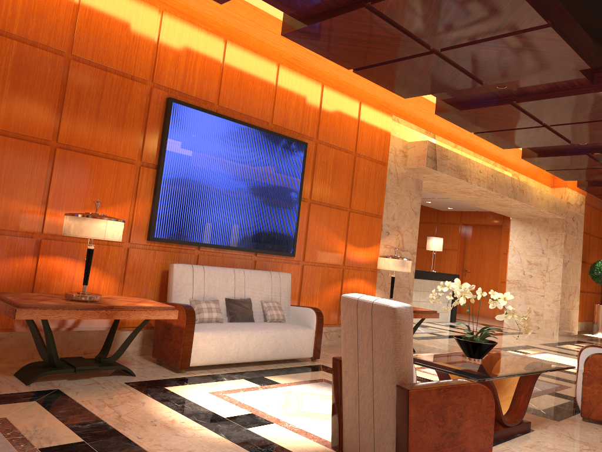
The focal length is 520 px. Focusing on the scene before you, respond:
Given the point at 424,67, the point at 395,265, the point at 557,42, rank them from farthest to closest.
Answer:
1. the point at 395,265
2. the point at 424,67
3. the point at 557,42

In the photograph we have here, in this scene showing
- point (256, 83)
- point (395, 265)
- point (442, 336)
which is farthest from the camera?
point (442, 336)

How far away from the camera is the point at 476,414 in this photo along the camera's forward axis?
263 centimetres

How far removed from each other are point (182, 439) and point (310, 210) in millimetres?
3990

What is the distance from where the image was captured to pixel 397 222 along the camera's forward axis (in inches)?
322

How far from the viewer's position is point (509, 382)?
422 centimetres

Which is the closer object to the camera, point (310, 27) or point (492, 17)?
point (492, 17)

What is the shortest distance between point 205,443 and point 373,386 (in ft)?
3.54

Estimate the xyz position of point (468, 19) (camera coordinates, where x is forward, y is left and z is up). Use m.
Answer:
(4.40, -1.42, 1.57)

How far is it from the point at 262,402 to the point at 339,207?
3.61 metres

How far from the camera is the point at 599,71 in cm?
573

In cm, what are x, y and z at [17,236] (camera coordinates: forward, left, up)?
(434, 236, -26)

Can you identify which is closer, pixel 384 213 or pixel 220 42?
pixel 220 42

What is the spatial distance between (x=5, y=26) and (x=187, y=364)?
126 inches

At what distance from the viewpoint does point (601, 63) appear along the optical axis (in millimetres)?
7010

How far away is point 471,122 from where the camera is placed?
733cm

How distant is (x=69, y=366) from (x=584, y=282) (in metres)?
14.0

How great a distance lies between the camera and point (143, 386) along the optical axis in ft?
13.3

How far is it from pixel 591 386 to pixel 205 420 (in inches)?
130

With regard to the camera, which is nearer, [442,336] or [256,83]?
[256,83]

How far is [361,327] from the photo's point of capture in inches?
111

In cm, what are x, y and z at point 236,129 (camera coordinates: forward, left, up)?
(583, 73, 84)

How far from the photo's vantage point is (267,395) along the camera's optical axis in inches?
165
